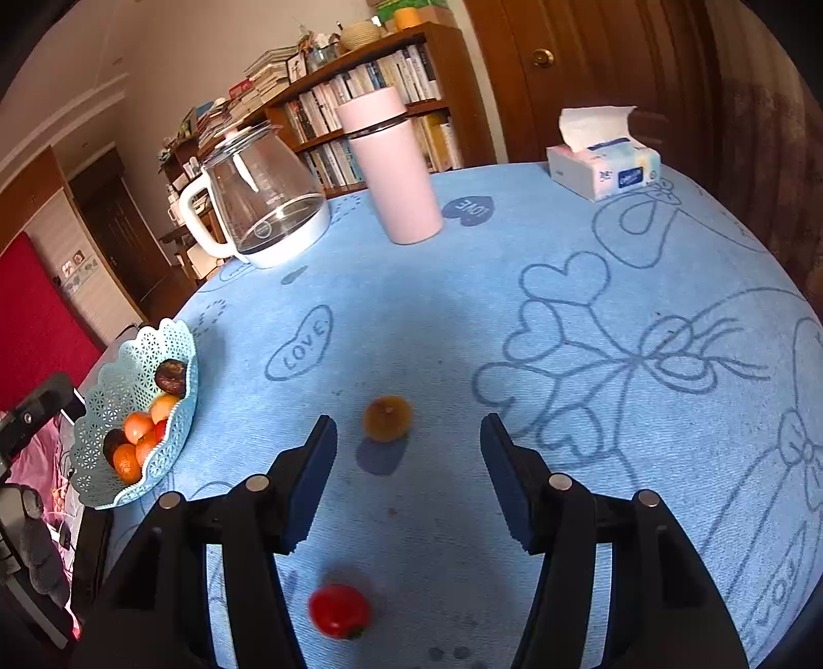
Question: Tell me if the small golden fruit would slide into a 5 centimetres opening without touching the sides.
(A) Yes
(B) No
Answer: A

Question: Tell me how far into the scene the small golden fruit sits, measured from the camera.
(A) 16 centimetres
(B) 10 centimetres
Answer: A

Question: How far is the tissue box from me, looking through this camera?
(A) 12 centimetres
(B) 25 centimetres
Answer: B

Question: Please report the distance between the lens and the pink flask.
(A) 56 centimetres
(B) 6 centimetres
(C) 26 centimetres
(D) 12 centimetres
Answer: C

